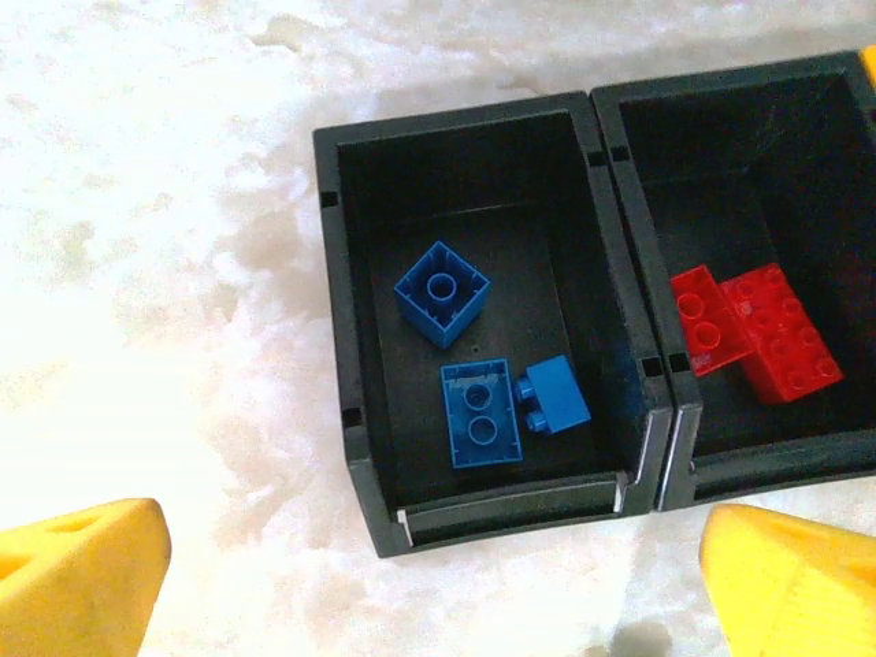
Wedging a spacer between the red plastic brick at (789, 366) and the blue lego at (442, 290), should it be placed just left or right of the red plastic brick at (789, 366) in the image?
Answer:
left
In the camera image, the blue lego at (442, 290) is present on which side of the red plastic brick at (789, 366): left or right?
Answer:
left
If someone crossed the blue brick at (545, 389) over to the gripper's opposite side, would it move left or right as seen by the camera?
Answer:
left
